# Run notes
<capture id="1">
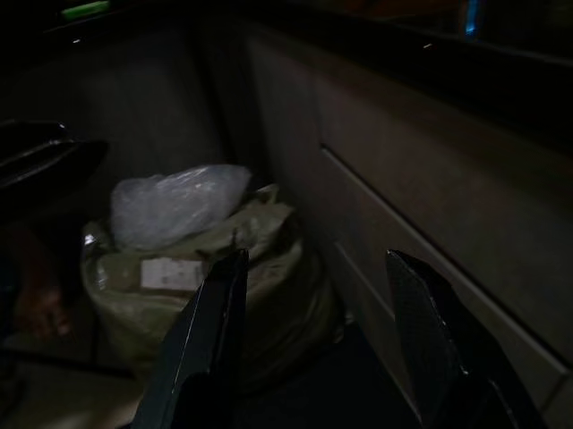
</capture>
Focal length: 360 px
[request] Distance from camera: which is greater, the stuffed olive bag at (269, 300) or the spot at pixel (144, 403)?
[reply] The stuffed olive bag at (269, 300).
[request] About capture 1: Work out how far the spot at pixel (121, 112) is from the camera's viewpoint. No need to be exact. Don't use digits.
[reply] Nine hundred ninety-four millimetres.
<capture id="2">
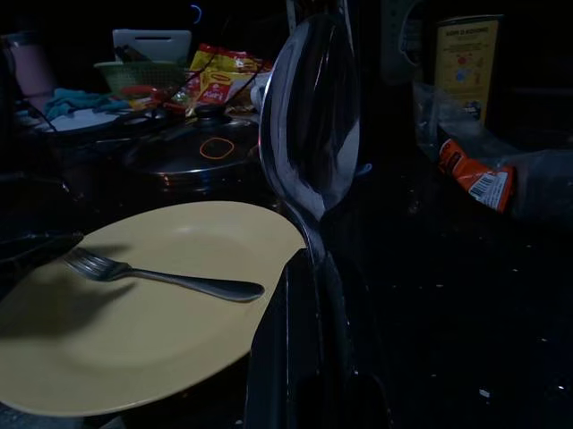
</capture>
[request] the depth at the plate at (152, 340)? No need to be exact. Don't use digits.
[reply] Two hundred sixteen millimetres.
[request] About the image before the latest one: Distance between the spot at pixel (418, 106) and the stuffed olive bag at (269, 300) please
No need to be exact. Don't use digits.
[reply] Five hundred fifty-two millimetres.
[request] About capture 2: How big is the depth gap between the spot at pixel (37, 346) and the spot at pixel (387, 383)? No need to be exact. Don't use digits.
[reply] One hundred forty-seven millimetres.
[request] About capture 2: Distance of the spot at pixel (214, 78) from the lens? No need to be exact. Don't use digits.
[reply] Seven hundred fourteen millimetres.
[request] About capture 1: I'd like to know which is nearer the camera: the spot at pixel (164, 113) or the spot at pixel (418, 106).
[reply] The spot at pixel (418, 106).
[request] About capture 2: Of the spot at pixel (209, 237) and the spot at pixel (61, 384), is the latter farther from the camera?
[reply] Nope.
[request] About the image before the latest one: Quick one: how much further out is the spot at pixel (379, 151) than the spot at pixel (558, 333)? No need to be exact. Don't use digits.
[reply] One hundred sixty-eight millimetres.
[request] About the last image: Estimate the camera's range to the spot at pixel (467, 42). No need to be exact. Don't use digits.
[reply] Four hundred twenty-five millimetres.
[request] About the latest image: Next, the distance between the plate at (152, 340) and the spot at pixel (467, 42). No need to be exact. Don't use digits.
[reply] Four hundred forty-seven millimetres.
